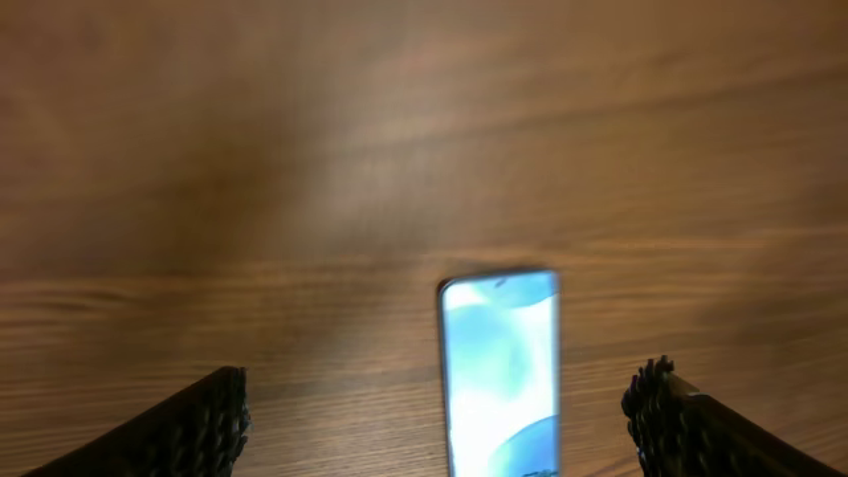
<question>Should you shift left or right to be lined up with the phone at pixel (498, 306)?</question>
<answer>The phone at pixel (498, 306)? right.</answer>
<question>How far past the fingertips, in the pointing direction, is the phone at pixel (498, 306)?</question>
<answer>I'd say 146 mm.</answer>
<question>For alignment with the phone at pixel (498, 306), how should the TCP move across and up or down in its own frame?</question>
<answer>It's 45 mm right and 80 mm down.</answer>
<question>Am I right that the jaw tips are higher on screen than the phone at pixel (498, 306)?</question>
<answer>No.</answer>
